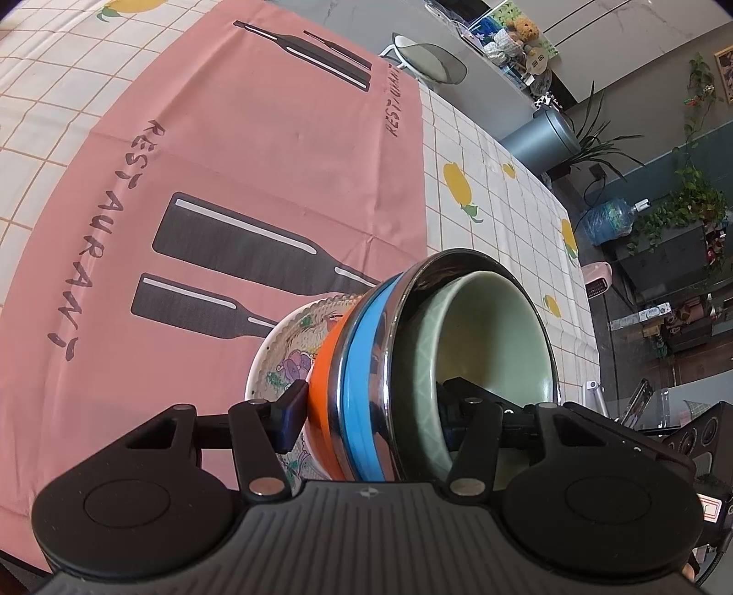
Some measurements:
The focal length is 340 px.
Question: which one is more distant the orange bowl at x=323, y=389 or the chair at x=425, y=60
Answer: chair

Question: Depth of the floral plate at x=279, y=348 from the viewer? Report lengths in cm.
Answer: 17.8

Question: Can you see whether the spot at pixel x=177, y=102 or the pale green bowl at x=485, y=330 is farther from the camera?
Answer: spot at pixel x=177, y=102

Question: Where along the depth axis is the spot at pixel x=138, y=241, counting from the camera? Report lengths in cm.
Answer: 15.8

